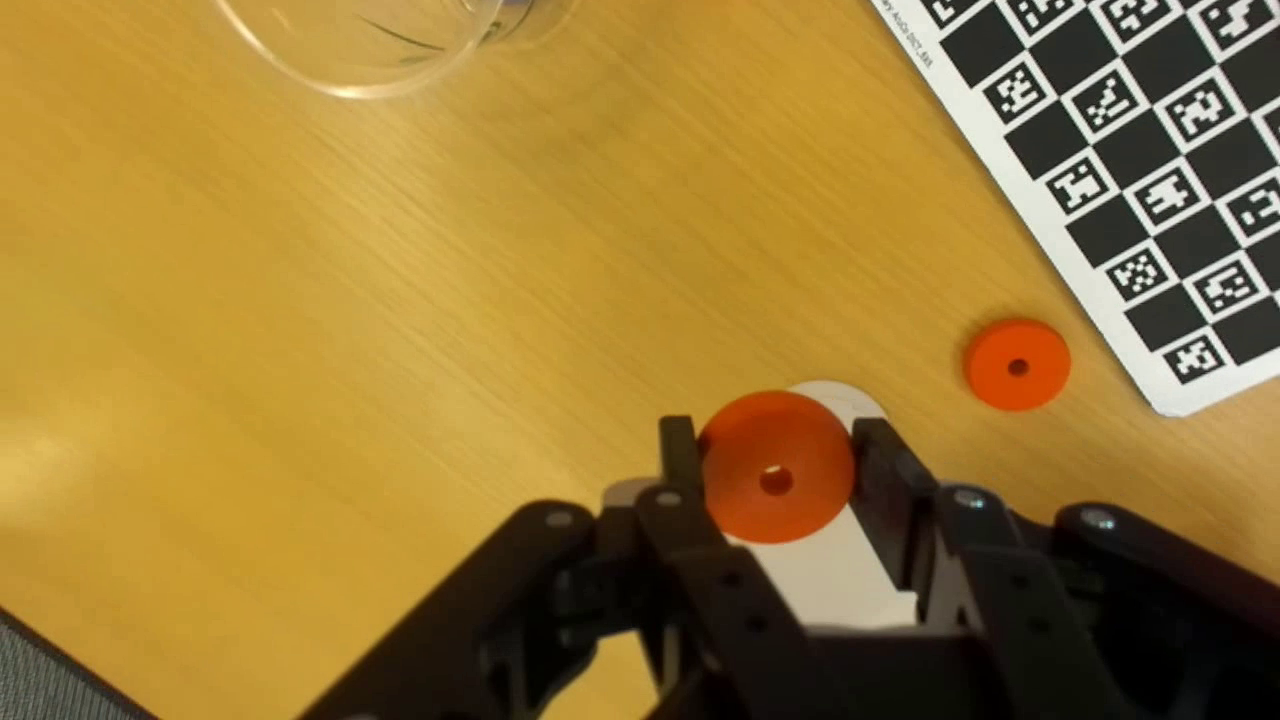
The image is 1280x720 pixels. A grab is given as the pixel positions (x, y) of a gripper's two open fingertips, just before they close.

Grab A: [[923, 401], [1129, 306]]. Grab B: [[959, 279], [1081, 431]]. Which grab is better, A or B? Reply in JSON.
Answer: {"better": "B", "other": "blocked"}

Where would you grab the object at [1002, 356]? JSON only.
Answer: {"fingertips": [[930, 294], [1107, 416]]}

